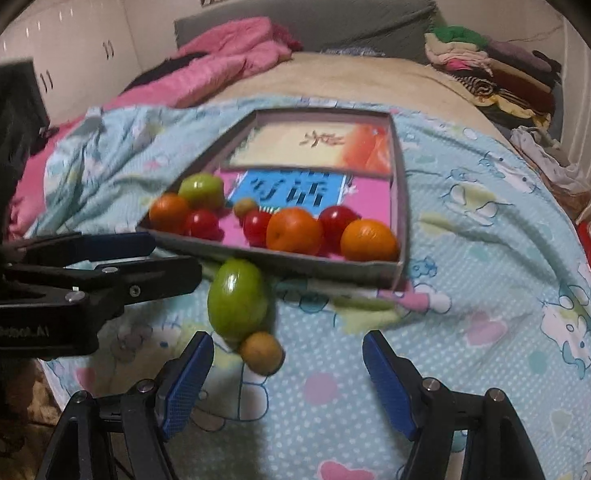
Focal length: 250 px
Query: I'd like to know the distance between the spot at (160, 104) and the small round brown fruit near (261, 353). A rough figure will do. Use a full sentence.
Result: The vector from the spot at (160, 104) to the small round brown fruit near (261, 353) has a length of 61 centimetres.
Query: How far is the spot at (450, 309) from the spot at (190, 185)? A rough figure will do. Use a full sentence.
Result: The direct distance between the spot at (450, 309) and the spot at (190, 185) works out to 24 centimetres.
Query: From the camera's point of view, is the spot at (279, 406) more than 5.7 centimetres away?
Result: Yes.
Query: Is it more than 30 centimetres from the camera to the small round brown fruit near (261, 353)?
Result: No.
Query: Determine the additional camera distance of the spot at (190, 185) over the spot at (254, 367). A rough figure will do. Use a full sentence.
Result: Relative to the camera, the spot at (190, 185) is deeper than the spot at (254, 367) by 8 centimetres.
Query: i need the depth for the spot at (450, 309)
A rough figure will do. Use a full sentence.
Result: The spot at (450, 309) appears at a camera distance of 14 centimetres.
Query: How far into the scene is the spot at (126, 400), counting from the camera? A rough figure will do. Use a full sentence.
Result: The estimated depth of the spot at (126, 400) from the camera is 6 centimetres.
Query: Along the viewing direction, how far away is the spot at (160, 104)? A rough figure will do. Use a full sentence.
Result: The spot at (160, 104) appears at a camera distance of 48 centimetres.
